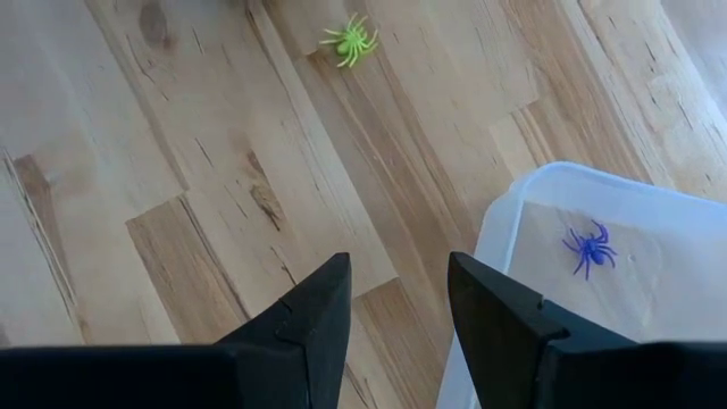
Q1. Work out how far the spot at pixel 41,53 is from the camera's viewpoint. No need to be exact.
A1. Close to 22 centimeters.

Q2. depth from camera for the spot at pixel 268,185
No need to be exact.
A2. I'd estimate 22 centimeters.

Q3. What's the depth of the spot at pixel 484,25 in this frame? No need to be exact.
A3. The camera is 23 centimeters from the spot at pixel 484,25.

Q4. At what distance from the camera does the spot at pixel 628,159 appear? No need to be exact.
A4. About 22 centimeters from the camera.

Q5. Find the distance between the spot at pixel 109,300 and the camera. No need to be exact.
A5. Roughly 22 centimeters.

